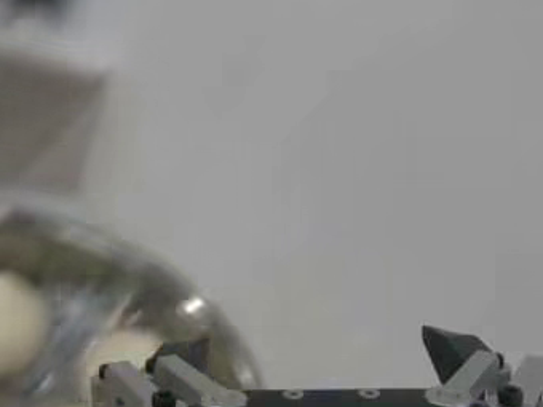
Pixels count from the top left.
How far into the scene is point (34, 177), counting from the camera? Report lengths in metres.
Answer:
1.04 m
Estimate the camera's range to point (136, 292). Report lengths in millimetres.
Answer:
420 mm
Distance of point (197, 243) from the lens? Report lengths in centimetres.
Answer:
71 cm
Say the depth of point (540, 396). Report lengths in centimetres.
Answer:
15 cm
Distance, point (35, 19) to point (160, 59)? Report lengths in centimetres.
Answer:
40 cm
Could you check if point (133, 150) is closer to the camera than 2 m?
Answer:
Yes
